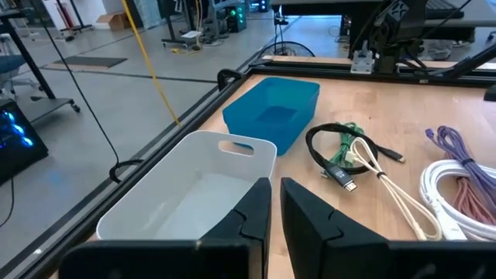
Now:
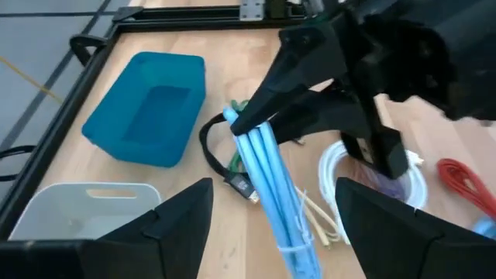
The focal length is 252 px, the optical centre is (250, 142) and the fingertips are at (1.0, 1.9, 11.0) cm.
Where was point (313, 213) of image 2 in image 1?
[408, 206]
